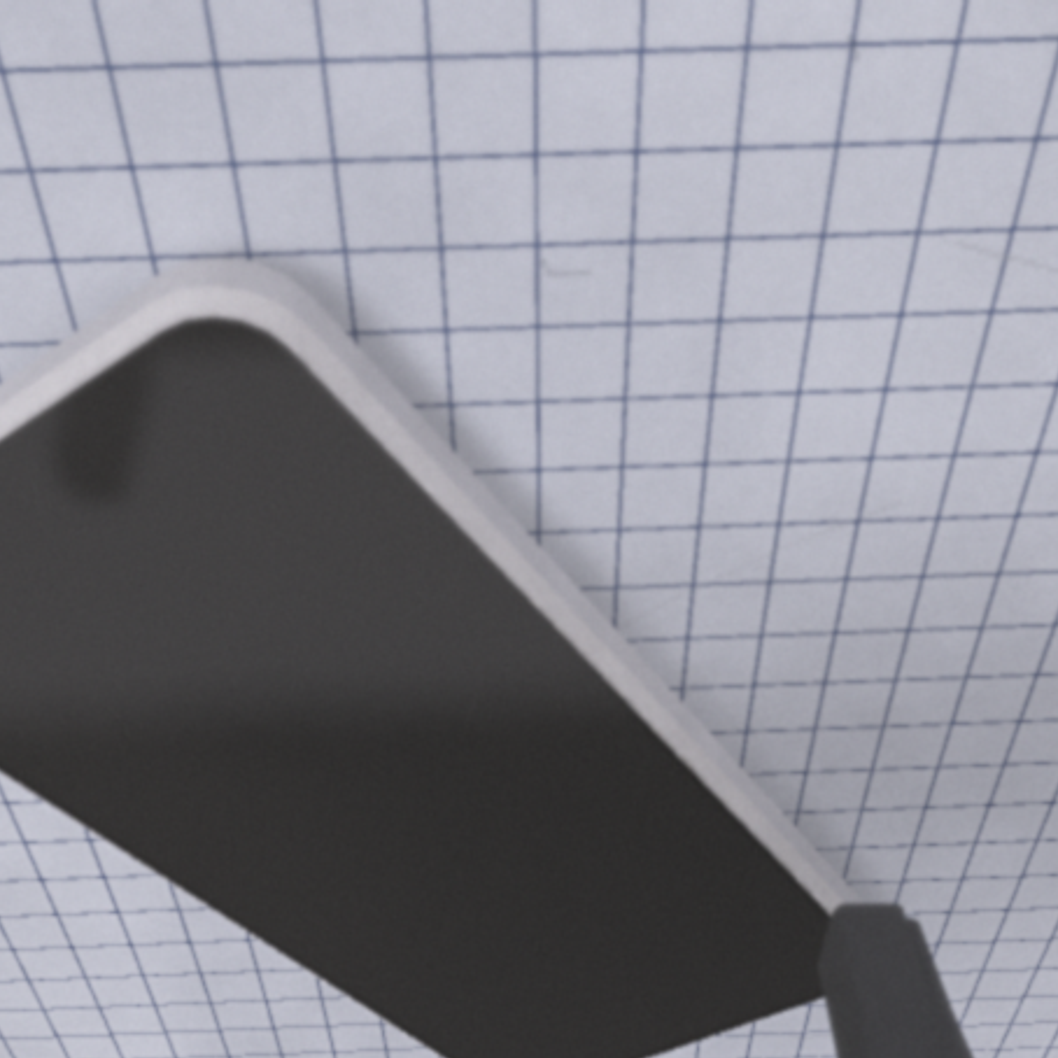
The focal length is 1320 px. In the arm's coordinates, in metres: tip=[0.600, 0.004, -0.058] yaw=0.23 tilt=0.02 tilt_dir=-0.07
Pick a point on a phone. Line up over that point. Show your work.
Phone: at (318, 688)
Where the gripper would land: (410, 659)
Gap right in the picture ~ -0.011 m
Gap up in the picture ~ -0.004 m
Picture right, in the arm's axes = (cos(yaw), sin(yaw)) = (cos(0.23), sin(0.23)) = (0.974, 0.228)
Picture up, in the arm's axes = (-sin(yaw), cos(yaw)) = (-0.228, 0.974)
Move = gap right * picture right + gap up * picture up = -0.011 * (0.974, 0.228) + (-0.004) * (-0.228, 0.974) = (-0.010, -0.006) m
Goal = tip + move = (0.600, 0.004) + (-0.010, -0.006) = (0.590, -0.002) m
Length of the move = sqrt((-0.010)**2 + (-0.006)**2) = 0.012 m
Lined up before moving (within 0.02 m)? 0.012 < 0.02, so yes
